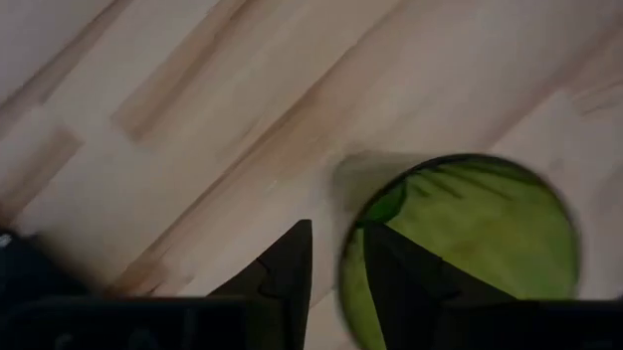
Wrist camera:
### Could you estimate how far the point at 577,133 is from the camera? Measure in mm.
271

### From the viewpoint of this shot, is the point at 80,29 under 600 mm away? Reply YES or NO.
YES

### Give me the depth of the point at 450,84. Measure in mm.
260

### How far away from the viewer does the point at 12,107 sit? Measure in mm.
246

